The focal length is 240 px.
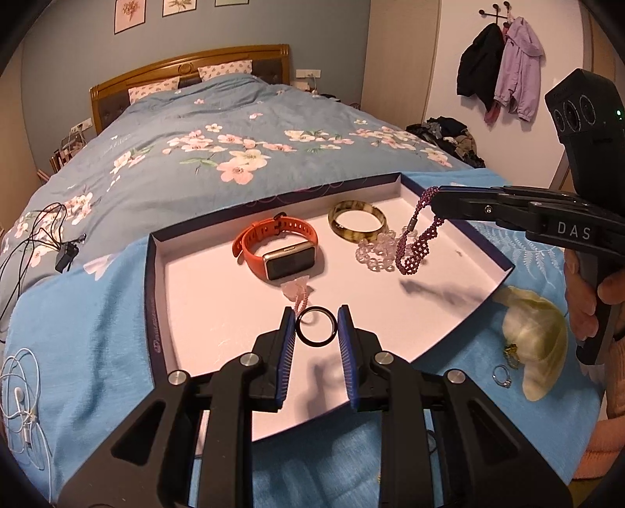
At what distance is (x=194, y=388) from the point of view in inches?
2.58

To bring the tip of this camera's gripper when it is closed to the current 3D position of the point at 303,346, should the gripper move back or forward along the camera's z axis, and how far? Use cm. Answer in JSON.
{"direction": "forward", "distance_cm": 2.3}

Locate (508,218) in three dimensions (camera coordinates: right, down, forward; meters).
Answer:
(0.106, -0.018, 0.100)

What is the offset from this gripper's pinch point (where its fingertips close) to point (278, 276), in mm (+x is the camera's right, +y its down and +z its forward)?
(-29, -16, 57)

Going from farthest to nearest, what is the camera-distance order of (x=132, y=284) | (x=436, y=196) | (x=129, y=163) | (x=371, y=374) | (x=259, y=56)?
1. (x=259, y=56)
2. (x=129, y=163)
3. (x=132, y=284)
4. (x=436, y=196)
5. (x=371, y=374)

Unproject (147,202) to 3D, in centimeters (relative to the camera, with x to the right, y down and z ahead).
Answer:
(-30.1, -8.8, 34.7)

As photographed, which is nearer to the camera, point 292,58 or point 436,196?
point 436,196

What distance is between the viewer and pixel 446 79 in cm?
127.2

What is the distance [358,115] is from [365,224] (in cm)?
96.0

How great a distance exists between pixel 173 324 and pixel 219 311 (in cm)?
3.9

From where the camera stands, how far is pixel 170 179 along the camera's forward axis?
38.7 centimetres

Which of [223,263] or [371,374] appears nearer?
[371,374]

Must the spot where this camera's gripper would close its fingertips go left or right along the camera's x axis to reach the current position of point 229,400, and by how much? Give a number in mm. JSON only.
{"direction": "left", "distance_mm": 25}

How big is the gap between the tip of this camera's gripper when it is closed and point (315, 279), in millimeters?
66

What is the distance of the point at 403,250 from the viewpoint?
0.592 ft

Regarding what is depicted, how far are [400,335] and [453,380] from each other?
10.3cm

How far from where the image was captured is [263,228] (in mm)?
217

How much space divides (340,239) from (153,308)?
17.4 cm

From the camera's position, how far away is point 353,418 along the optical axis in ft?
0.389

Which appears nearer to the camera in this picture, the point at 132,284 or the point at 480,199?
the point at 480,199

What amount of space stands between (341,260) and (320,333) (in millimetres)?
74

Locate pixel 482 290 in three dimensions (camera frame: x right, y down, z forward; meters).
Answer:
(0.163, 0.038, 0.192)

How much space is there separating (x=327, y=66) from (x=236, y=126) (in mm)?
1806

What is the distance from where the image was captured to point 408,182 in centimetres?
28.2

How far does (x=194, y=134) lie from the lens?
596mm

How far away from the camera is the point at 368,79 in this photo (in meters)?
2.016

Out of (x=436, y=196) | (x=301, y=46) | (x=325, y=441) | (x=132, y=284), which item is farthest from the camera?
(x=301, y=46)
